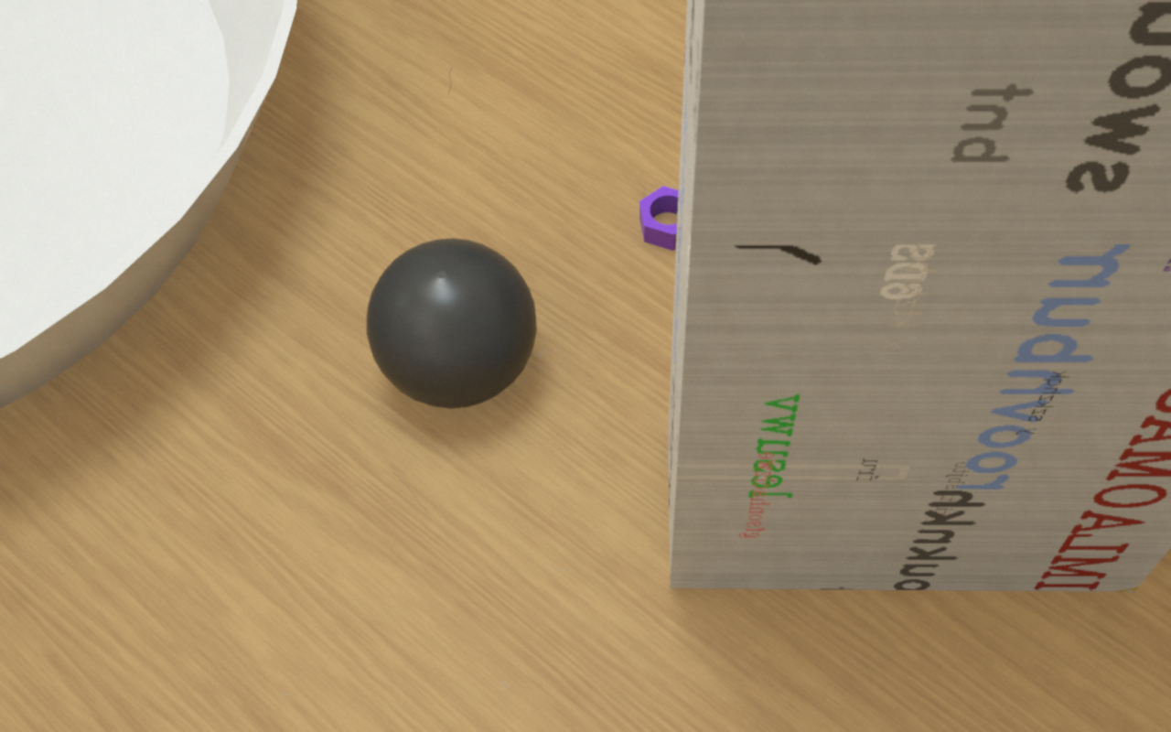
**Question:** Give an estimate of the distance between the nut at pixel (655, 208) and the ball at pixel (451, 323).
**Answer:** About 7.4 centimetres.

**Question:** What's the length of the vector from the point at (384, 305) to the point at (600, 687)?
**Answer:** About 9.0 centimetres.

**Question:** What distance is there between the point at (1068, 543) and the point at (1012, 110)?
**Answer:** About 12.8 centimetres.

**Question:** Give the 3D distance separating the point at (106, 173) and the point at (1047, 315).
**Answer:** About 24.0 centimetres.

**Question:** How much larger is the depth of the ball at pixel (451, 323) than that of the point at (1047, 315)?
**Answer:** About 8.6 centimetres.

